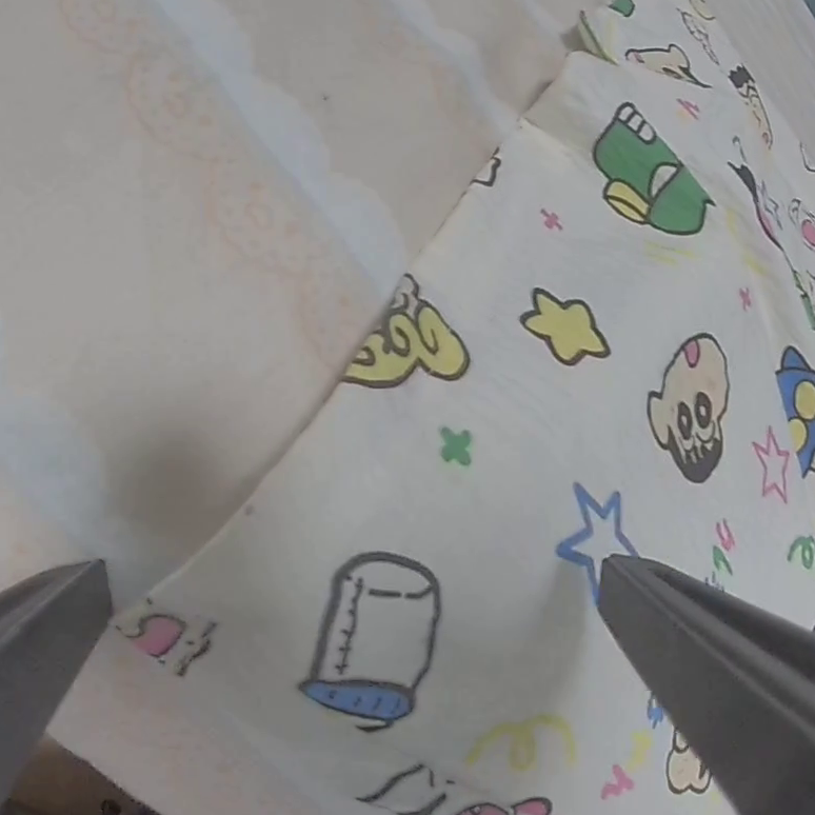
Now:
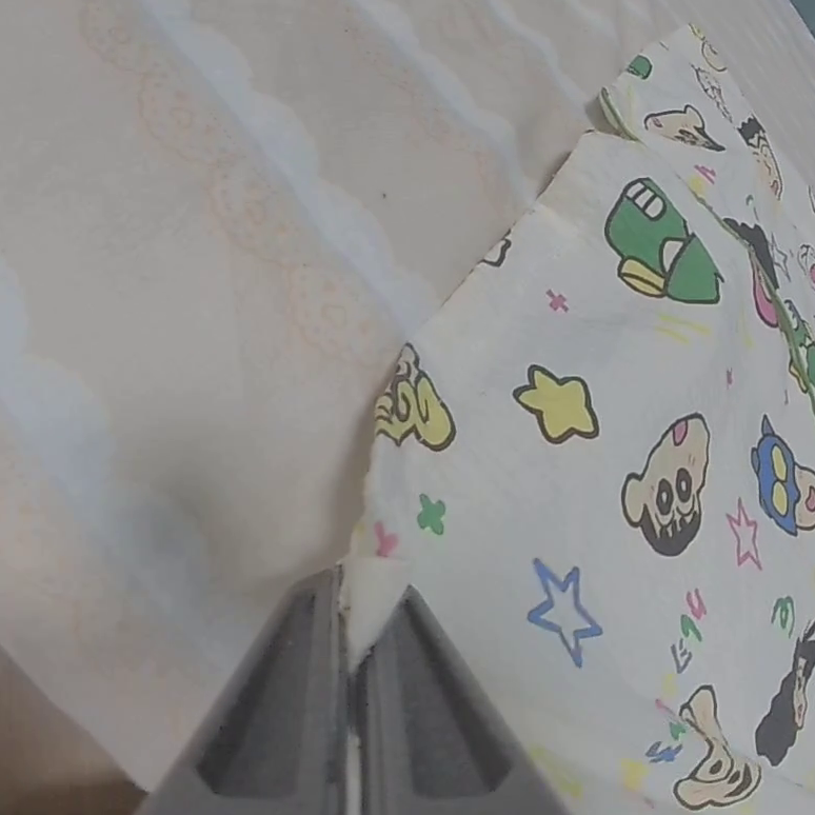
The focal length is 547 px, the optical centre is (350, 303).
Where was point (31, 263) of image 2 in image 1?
out of view
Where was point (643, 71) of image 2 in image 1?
[626, 9]
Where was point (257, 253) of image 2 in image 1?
[174, 146]
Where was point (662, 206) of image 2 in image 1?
[652, 132]
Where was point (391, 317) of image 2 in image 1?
[323, 221]
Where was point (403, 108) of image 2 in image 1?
[354, 16]
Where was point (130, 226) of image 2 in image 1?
[36, 117]
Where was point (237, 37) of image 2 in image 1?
out of view
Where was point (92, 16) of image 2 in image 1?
out of view
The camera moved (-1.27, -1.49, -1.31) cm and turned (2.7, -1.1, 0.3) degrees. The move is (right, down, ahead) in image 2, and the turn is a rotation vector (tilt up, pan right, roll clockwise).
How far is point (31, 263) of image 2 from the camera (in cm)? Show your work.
Match in image 1: out of view, so can't triangulate
Estimated depth ≈ 10.0 cm
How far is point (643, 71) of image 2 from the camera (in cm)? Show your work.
Match in image 1: (626, 9)
Lens distortion: too large to triangulate
Estimated depth ≈ 25.7 cm
